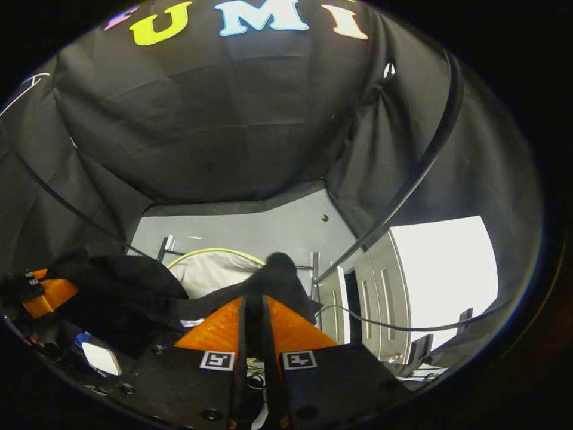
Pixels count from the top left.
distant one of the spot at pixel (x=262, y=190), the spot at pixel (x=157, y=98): spot at pixel (x=262, y=190)
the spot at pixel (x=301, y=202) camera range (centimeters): 115.3
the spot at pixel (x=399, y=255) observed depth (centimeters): 36.4
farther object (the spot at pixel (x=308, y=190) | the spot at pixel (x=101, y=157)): spot at pixel (x=308, y=190)
